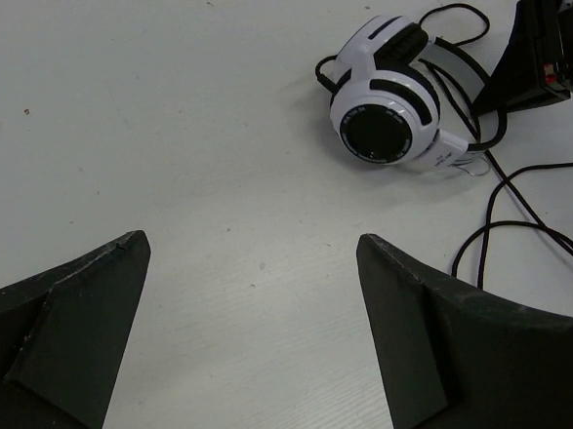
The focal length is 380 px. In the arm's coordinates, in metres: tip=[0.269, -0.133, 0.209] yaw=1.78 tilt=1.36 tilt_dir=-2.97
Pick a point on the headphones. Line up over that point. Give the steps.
Headphones: at (389, 106)
Spot straight below the gripper: (224, 321)
Offset right in the picture ≈ 0.127 m
Offset up in the picture ≈ 0.163 m
Picture right, in the arm's axes = (cos(yaw), sin(yaw)) = (cos(1.78), sin(1.78)) = (-0.208, 0.978)
Picture up, in the arm's axes = (-sin(yaw), cos(yaw)) = (-0.978, -0.208)
Move = offset right · picture right + offset up · picture up = 0.127 · (-0.208, 0.978) + 0.163 · (-0.978, -0.208) = (-0.186, 0.090) m
New position = tip + move = (0.269, -0.133) + (-0.186, 0.090) = (0.083, -0.043) m
Length of the move = √((-0.186)² + 0.090²) = 0.207 m
Lined up before the move (within 0.02 m)? 0.207 ≥ 0.02, so no
